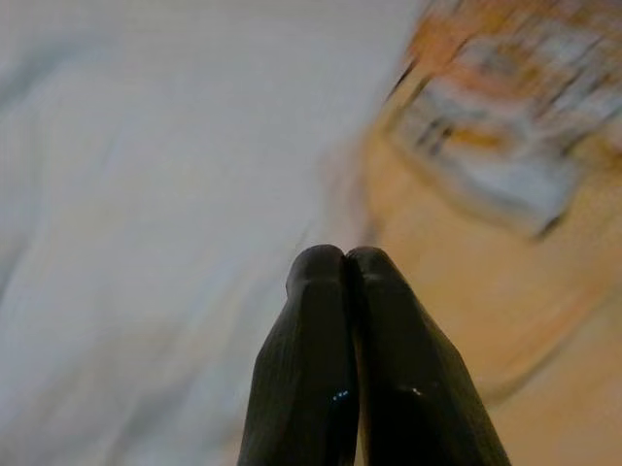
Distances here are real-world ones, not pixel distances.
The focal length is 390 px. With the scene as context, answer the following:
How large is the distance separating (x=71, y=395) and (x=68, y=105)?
0.617 feet

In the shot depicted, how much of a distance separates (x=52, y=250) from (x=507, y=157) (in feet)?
0.91

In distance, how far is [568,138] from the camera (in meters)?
0.31

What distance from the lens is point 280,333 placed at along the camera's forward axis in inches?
2.72

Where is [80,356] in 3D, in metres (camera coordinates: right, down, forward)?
(-0.082, 0.045, 0.141)

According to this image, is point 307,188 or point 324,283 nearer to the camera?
point 324,283

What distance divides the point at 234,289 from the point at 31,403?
0.08 meters

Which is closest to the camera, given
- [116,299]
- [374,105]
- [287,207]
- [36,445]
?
[36,445]

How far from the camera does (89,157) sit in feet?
0.70

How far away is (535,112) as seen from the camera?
345 millimetres

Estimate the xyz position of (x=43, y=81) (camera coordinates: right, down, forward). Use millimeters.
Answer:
(-174, -98, 257)

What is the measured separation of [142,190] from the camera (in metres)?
0.20

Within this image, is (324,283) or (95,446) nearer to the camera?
(324,283)

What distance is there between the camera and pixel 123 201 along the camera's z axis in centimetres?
19.6

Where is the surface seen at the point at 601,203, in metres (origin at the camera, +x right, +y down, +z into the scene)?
(0.183, -0.018, 0.248)

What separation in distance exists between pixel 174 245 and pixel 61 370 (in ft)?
0.21

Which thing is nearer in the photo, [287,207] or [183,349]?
[183,349]

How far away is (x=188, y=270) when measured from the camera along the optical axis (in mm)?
173

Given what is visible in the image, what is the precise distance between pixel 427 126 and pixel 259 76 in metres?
0.15

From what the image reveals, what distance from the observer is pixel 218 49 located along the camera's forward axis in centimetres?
35.9

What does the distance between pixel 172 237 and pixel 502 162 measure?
21.8 cm

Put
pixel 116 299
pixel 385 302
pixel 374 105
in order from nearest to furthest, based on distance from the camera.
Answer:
pixel 385 302, pixel 116 299, pixel 374 105

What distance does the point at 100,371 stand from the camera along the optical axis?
0.459 ft
